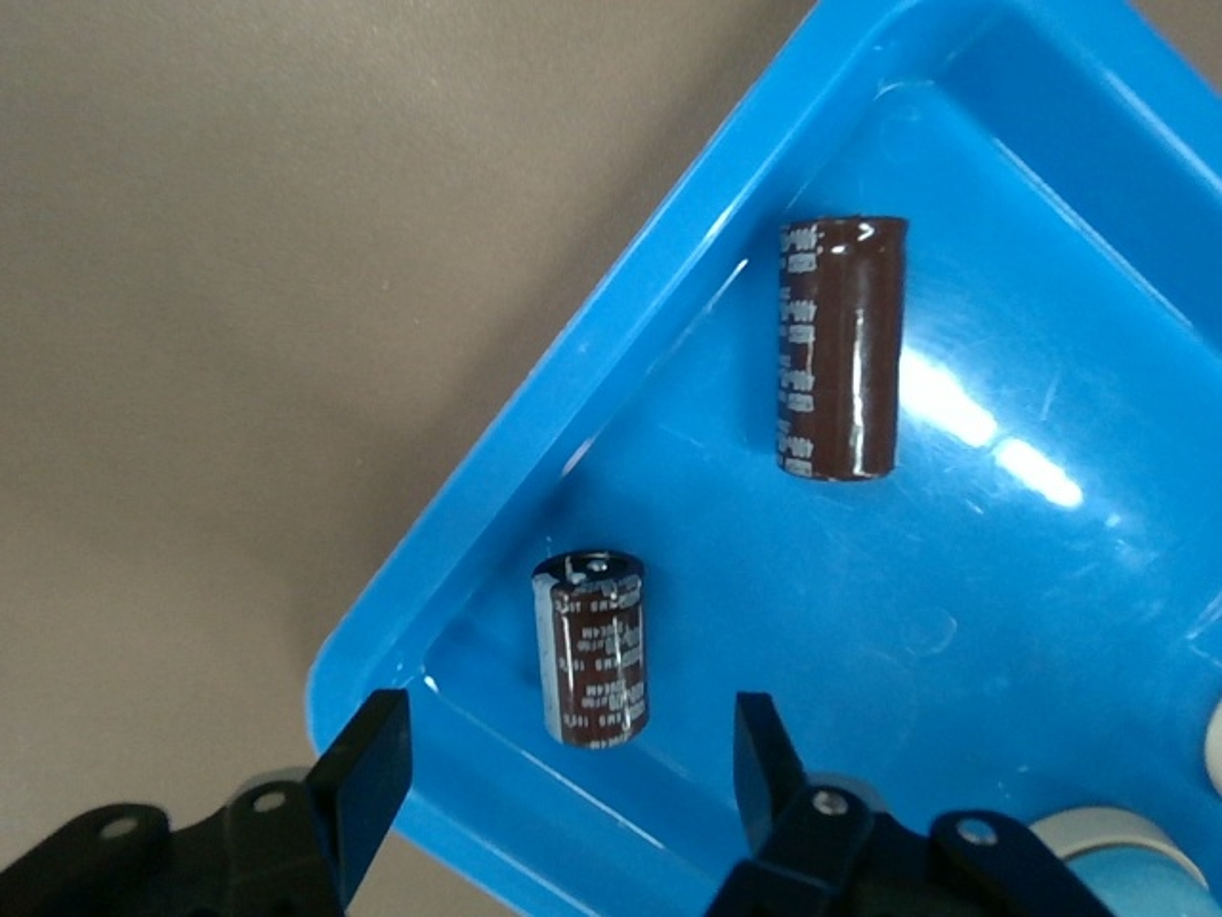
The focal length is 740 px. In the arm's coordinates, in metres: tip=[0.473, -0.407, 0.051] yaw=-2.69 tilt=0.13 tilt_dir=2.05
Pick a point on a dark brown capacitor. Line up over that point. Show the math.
Dark brown capacitor: at (842, 266)
Spot straight below the gripper: (577, 681)
Error right in the picture ≈ 0.064 m
Error up in the picture ≈ 0.102 m
Picture right, in the arm's axes = (cos(yaw), sin(yaw)) = (cos(-2.69), sin(-2.69)) = (-0.900, -0.436)
Picture up, in the arm's axes = (-sin(yaw), cos(yaw)) = (0.436, -0.900)
Move = error right * picture right + error up * picture up = 0.064 * (-0.900, -0.436) + 0.102 * (0.436, -0.900) = (-0.013, -0.120) m
New position = tip + move = (0.473, -0.407) + (-0.013, -0.120) = (0.460, -0.527) m
Distance to move = sqrt((-0.013)^2 + (-0.120)^2) = 0.121 m
Lined up already (within 0.02 m)? 0.121 >= 0.02, so no
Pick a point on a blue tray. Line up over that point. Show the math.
Blue tray: at (982, 625)
Spot straight below the gripper: (577, 681)
Error right in the picture ≈ 0.119 m
Error up in the picture ≈ 0.000 m
Picture right, in the arm's axes = (cos(yaw), sin(yaw)) = (cos(-2.69), sin(-2.69)) = (-0.900, -0.436)
Picture up, in the arm's axes = (-sin(yaw), cos(yaw)) = (0.436, -0.900)
Move = error right * picture right + error up * picture up = 0.119 * (-0.900, -0.436) + 0.000 * (0.436, -0.900) = (-0.107, -0.052) m
New position = tip + move = (0.473, -0.407) + (-0.107, -0.052) = (0.366, -0.459) m
Distance to move = sqrt((-0.107)^2 + (-0.052)^2) = 0.119 m
Lined up already (within 0.02 m)? 0.119 >= 0.02, so no
